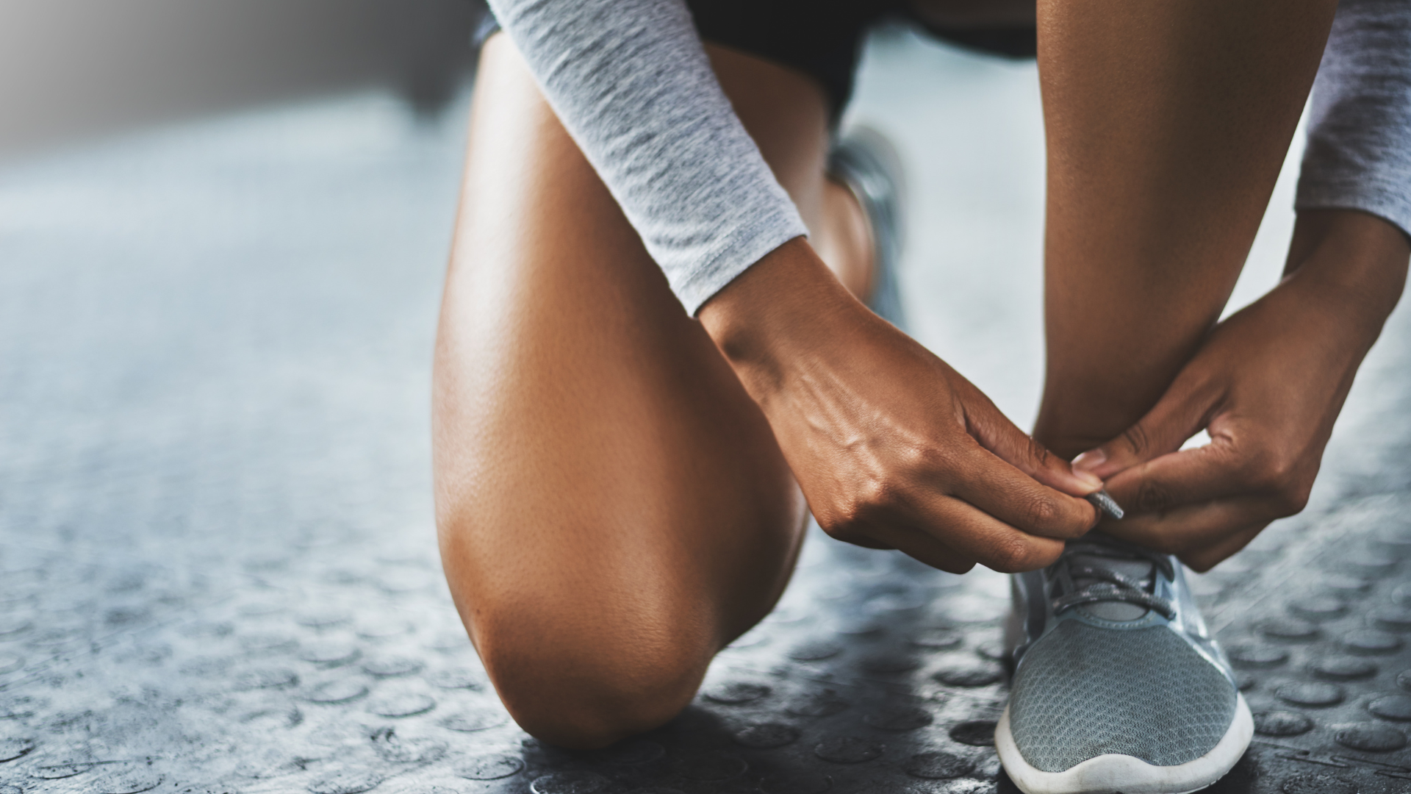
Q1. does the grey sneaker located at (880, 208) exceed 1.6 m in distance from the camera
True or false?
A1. false

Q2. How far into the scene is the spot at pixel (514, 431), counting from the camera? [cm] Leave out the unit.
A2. 61.8

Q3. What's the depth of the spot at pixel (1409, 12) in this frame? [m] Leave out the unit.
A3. 0.617

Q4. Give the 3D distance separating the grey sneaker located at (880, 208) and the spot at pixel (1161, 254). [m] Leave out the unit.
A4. 0.421

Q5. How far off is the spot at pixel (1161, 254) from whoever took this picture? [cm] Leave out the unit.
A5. 56.8

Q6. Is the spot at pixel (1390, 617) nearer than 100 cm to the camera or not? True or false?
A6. true

